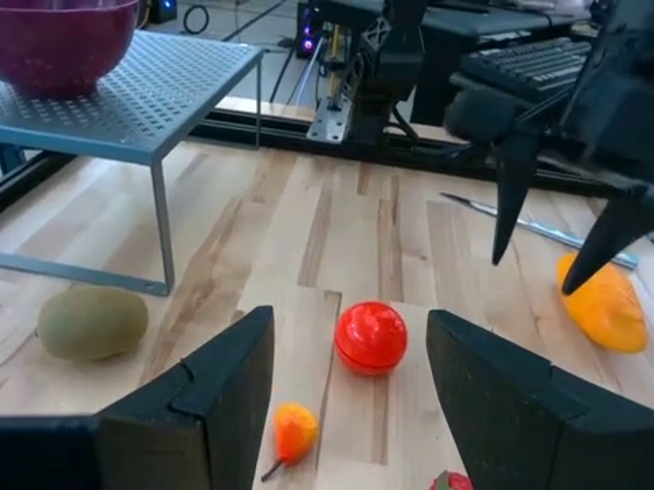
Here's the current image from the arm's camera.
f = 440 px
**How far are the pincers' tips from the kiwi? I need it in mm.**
246

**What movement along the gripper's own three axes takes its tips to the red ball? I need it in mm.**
right by 31 / down by 108 / forward by 181

